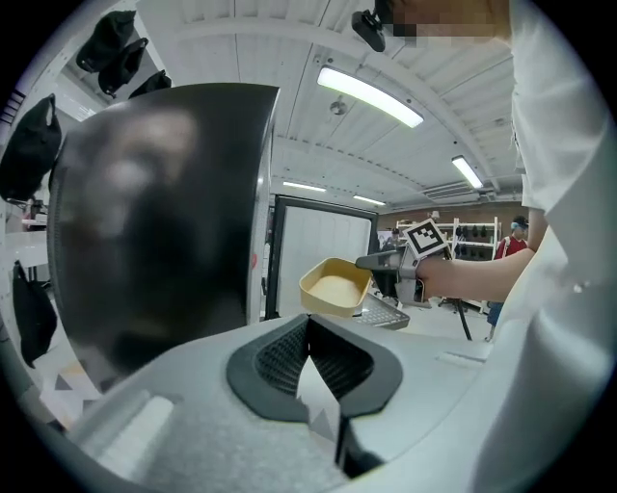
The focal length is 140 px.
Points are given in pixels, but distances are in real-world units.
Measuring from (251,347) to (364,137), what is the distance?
117.49 inches

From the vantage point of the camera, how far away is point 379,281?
305mm

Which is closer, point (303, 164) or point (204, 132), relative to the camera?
point (204, 132)

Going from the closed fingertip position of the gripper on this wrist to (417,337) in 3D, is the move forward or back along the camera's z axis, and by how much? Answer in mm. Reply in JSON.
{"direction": "back", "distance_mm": 51}

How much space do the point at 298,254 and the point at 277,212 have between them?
0.163m

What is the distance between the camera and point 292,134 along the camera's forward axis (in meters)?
2.305

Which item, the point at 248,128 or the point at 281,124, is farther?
the point at 281,124

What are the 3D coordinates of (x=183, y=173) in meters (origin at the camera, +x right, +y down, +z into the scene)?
(-0.089, -0.050, 0.080)

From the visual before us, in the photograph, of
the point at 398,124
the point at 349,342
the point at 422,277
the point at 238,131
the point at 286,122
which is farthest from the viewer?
the point at 286,122

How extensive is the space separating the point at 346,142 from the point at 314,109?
0.984 metres

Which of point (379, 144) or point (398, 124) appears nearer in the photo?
point (398, 124)

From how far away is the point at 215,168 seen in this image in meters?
0.086

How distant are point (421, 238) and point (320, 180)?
4493 mm

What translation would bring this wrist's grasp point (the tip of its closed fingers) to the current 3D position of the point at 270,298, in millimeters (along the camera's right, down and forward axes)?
(-142, 150, 382)

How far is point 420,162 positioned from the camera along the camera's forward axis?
2.372m

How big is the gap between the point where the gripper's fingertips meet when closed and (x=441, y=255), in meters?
0.256

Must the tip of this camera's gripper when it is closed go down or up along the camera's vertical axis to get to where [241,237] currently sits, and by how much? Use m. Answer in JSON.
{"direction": "up", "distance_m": 0.057}

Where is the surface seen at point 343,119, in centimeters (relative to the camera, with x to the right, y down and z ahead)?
(54.5, -187.6, 179.7)

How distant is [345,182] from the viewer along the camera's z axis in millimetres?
4160

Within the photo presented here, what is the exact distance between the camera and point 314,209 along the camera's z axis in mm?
506

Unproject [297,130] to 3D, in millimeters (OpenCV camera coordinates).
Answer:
(-186, -1980, 2189)

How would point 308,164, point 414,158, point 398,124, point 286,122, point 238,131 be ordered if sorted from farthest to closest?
point 308,164 > point 414,158 > point 286,122 > point 398,124 > point 238,131

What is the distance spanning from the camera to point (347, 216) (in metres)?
0.541

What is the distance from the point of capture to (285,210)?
1.583 ft

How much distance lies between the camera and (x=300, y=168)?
11.963 ft

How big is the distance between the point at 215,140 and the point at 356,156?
3480 millimetres

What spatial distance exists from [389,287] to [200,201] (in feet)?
1.137
